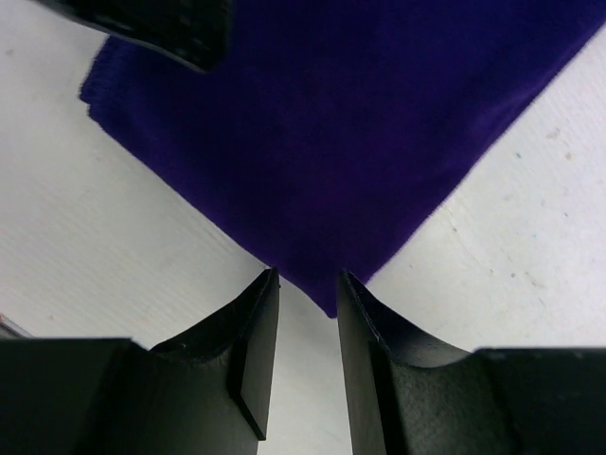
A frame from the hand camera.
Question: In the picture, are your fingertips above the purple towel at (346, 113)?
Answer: no

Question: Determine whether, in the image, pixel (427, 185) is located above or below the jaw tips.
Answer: above

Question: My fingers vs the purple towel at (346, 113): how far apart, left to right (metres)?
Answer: 0.017 m to the right

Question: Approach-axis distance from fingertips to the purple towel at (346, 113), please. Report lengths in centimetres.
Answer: 6.3 cm

